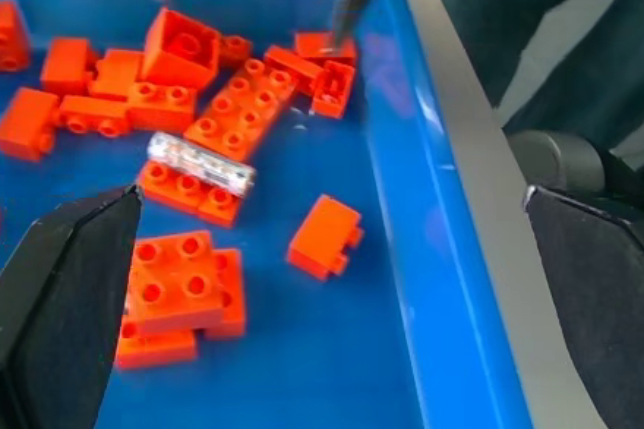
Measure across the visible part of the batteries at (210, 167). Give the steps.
Physical size ≈ 4.6 cm
Edges: (149, 142), (251, 185)
Apparent size = √((251 − 149)² + (185 − 142)²) = 111 px
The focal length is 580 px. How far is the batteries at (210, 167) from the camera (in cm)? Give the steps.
Distance from the camera = focal length × physical size / apparent size = 580 × 4.6 / 111 = 24.0 cm
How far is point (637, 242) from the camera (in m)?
0.072
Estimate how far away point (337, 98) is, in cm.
28.3
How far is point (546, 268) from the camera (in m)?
0.092
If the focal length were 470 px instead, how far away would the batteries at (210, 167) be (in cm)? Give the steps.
Distance from the camera = focal length × physical size / apparent size = 470 × 4.6 / 111 = 19.5 cm
